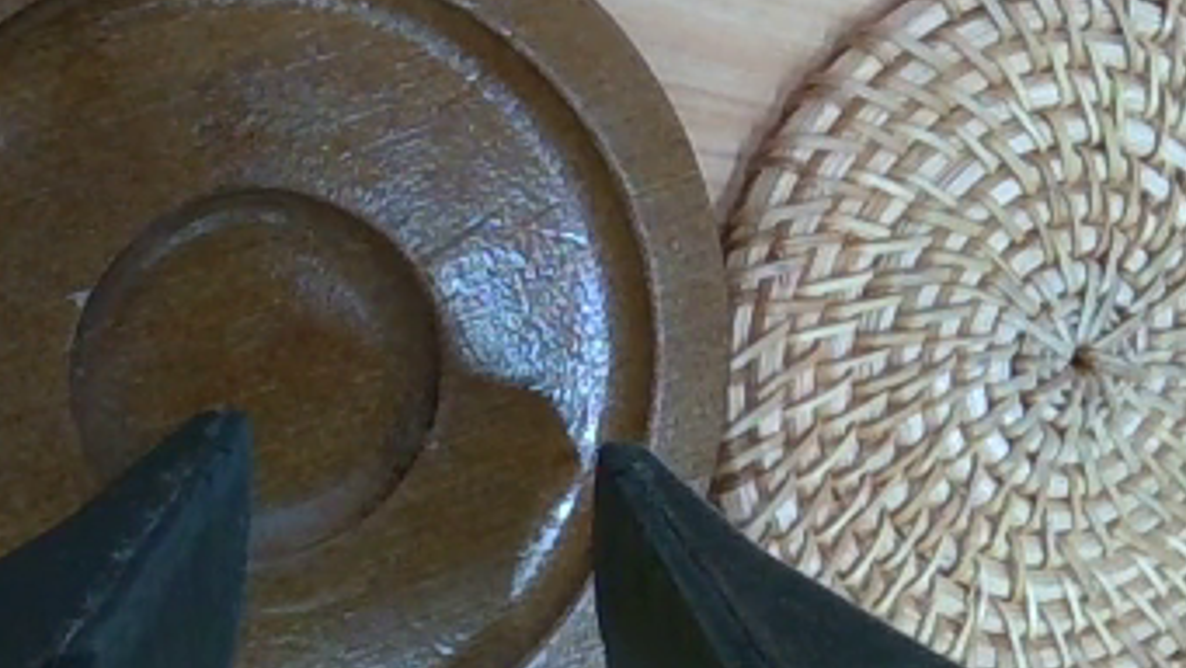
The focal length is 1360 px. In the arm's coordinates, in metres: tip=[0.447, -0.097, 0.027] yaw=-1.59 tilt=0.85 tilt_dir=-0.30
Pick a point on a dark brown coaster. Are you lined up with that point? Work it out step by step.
Dark brown coaster: at (220, 332)
Going straight down, the gripper lands at: (403, 452)
Offset right in the image ≈ -0.020 m
Offset up in the image ≈ 0.014 m
Image right, in the arm's axes = (cos(yaw), sin(yaw)) = (cos(-1.59), sin(-1.59)) = (-0.019, -1.000)
Image up, in the arm's axes = (-sin(yaw), cos(yaw)) = (1.000, -0.019)
Move = offset right * image right + offset up * image up = -0.020 * (-0.019, -1.000) + 0.014 * (1.000, -0.019) = (0.014, 0.020) m
New position = tip + move = (0.447, -0.097) + (0.014, 0.020) = (0.461, -0.077) m
Length of the move = sqrt(0.014^2 + 0.020^2) = 0.024 m
Lined up (within 0.02 m)? 0.024 >= 0.02, so no
